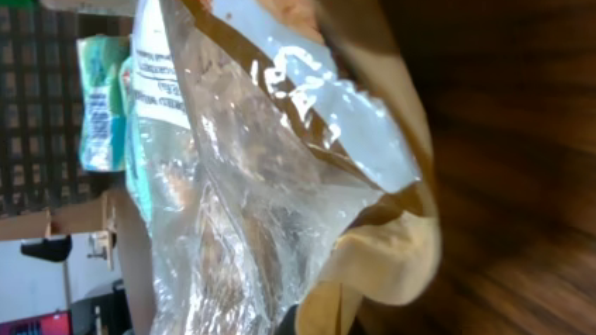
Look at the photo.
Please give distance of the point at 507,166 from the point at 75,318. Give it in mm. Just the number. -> 3243
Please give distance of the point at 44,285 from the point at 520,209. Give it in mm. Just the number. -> 3913
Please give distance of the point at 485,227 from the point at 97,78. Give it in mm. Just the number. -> 240
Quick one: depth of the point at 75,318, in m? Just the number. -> 2.857
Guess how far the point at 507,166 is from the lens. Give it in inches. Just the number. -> 2.6
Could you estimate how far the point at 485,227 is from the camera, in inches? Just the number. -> 2.7
